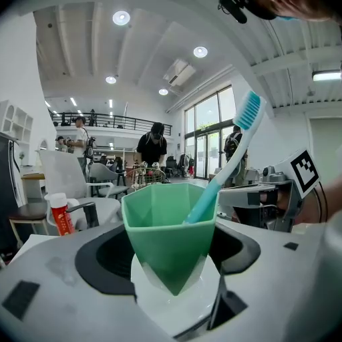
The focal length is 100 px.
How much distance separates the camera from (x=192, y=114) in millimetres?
5641

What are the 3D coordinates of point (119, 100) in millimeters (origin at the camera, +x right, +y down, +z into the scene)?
(-3114, -4241, 4956)

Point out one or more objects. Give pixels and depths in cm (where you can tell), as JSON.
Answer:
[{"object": "red tube", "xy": [59, 212]}, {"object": "green faceted cup", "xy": [170, 231], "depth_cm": 5.7}, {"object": "light-blue toothbrush", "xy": [227, 167]}]

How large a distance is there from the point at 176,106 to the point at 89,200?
6769 millimetres

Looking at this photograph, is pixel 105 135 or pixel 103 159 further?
pixel 105 135

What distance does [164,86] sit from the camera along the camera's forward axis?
5.152 meters

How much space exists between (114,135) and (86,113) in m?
2.156

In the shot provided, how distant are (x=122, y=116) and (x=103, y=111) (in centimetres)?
123.0

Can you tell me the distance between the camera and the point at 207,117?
15.766ft

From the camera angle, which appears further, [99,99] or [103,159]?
[99,99]

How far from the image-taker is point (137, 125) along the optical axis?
5775mm

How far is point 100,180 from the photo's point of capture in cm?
127.1

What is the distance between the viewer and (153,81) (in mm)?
4742

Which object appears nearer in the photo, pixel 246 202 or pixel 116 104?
pixel 246 202

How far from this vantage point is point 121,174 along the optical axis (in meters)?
1.481

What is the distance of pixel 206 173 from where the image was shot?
5.173m

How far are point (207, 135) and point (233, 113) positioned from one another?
5.547ft

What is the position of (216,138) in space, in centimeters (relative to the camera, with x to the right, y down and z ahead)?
(223.6, -158.0, 456.2)
